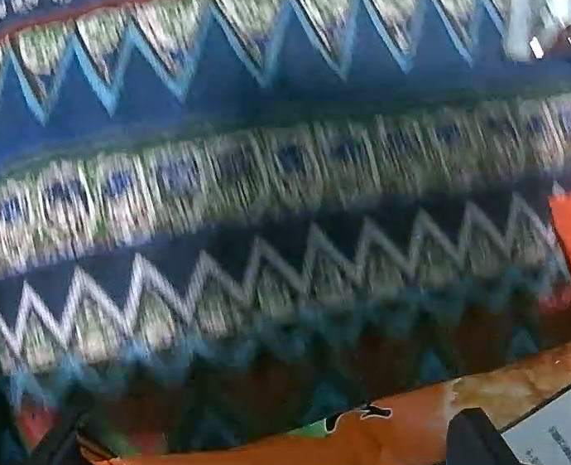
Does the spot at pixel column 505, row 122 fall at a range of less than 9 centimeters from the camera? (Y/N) N
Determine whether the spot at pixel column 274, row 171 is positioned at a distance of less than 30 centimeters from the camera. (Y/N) Y
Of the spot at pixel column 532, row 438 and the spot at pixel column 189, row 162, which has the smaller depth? spot at pixel column 532, row 438
